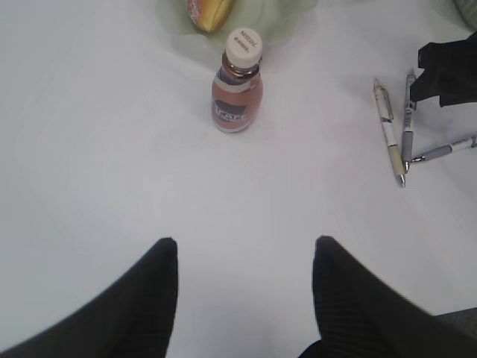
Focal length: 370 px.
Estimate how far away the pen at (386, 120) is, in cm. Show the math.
True size ≈ 14.3 cm
Opposite edges: (378, 82), (401, 186)
Size in pixels = √((401 − 378)² + (186 − 82)²) = 107 px
Distance = focal length × true size ÷ size in pixels = 370 × 14.3 ÷ 107 = 49.4 cm
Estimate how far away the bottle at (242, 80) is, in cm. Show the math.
True size ≈ 4.9 cm
Opposite edges: (214, 80), (261, 80)
Size in pixels = 261 − 214 = 47 px
Distance = focal length × true size ÷ size in pixels = 370 × 4.9 ÷ 47 = 38.6 cm
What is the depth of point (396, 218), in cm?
46.3
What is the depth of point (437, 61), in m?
0.396
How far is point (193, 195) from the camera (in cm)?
45.1
